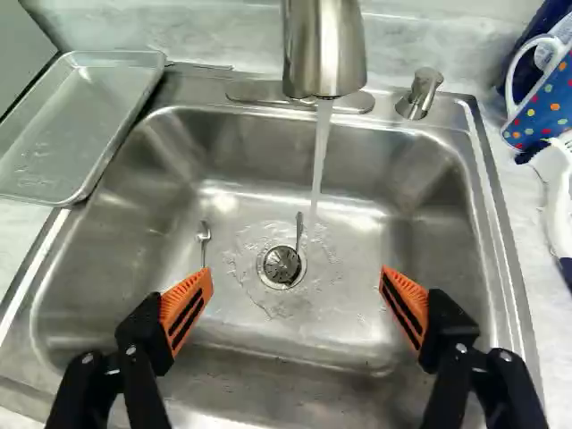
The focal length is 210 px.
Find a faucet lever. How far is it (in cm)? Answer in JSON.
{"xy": [421, 94], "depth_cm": 32.3}
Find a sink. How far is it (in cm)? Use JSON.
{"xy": [357, 314], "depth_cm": 43.8}
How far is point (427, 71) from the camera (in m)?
0.319
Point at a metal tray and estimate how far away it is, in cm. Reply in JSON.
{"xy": [75, 124], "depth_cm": 35.7}
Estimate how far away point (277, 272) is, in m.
0.481
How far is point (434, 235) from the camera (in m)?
0.366
